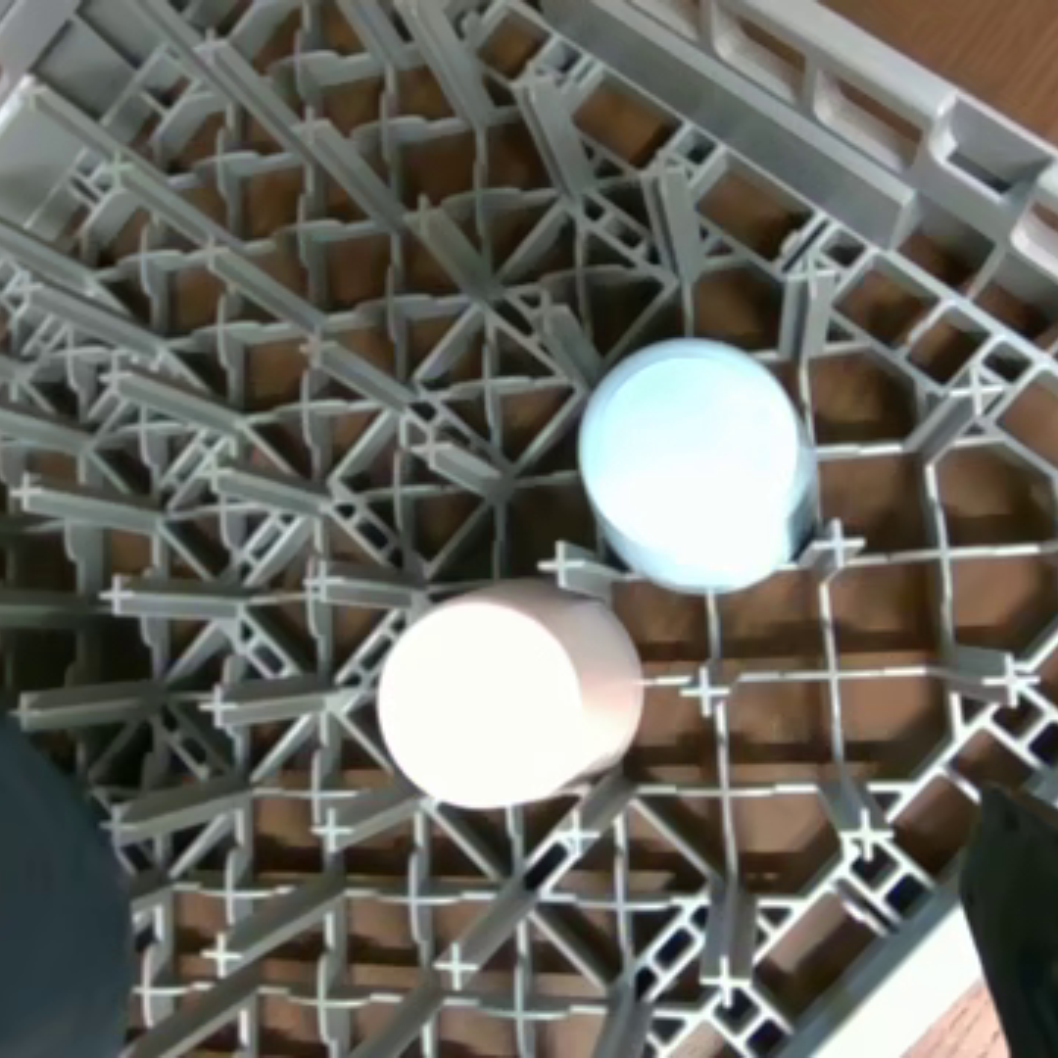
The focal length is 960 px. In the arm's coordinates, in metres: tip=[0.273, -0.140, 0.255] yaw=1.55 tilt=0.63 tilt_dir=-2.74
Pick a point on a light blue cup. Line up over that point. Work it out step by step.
Light blue cup: at (695, 451)
Spot straight below the gripper: (690, 721)
Gap right in the image ≈ 0.010 m
Gap up in the image ≈ 0.076 m
Image right, in the arm's axes = (cos(yaw), sin(yaw)) = (cos(1.55), sin(1.55)) = (0.021, 1.000)
Image up, in the arm's axes = (-sin(yaw), cos(yaw)) = (-1.000, 0.021)
Move = gap right × image right + gap up × image up = 0.010 × (0.021, 1.000) + 0.076 × (-1.000, 0.021) = (-0.076, 0.012) m
Target = tip + move = (0.273, -0.140) + (-0.076, 0.012) = (0.197, -0.128) m
Length of the move = √((-0.076)² + 0.012²) = 0.077 m
Already lined up (within 0.02 m)? 0.077 ≥ 0.02, so no
